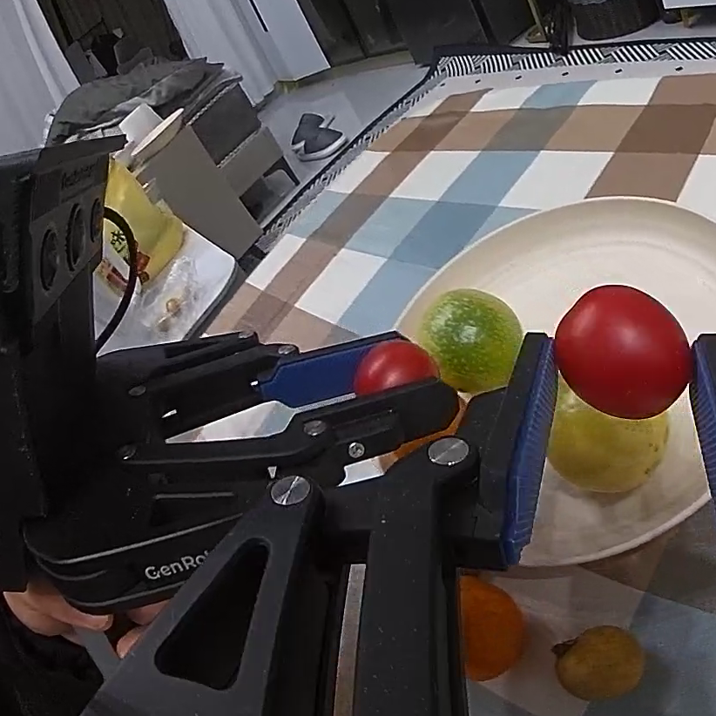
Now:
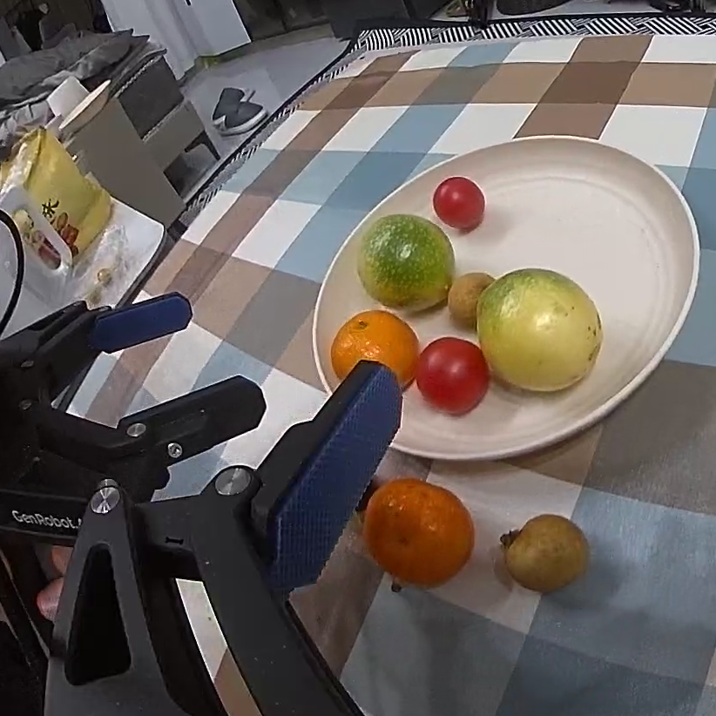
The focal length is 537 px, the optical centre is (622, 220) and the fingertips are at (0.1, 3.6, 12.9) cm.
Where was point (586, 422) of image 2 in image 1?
[655, 533]
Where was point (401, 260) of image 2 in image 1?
[462, 343]
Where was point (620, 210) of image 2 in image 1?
[701, 281]
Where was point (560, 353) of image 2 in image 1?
[627, 454]
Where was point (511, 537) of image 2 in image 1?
[564, 648]
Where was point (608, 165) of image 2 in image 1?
[686, 231]
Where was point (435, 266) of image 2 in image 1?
[497, 351]
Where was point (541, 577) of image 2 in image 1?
[591, 690]
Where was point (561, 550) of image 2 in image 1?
[615, 667]
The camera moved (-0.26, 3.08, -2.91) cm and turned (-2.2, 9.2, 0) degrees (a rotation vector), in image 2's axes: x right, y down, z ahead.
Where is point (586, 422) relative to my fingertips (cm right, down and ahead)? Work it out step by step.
Match in image 1: (655, 533)
Lens distortion: too large to triangulate
Depth by eye ≈ 21.9 cm
Right of the camera ≈ -1.5 cm
Down from the camera ≈ 8.7 cm
From the fingertips = (right, down, depth) - fingertips = (-1.5, 8.7, 21.9) - (0.1, 3.6, 12.9) = (-1.6, 5.1, 9.0) cm
If I closed now, would that point be between the fingertips? no
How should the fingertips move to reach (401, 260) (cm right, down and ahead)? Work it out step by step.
Match in image 1: (462, 343)
Lens distortion: too large to triangulate
Depth by eye ≈ 27.9 cm
Right of the camera ≈ -12.2 cm
Down from the camera ≈ 2.2 cm
From the fingertips = (right, down, depth) - fingertips = (-12.2, 2.2, 27.9) - (0.1, 3.6, 12.9) = (-12.3, -1.4, 15.0) cm
If I closed now, would that point be between the fingertips? no
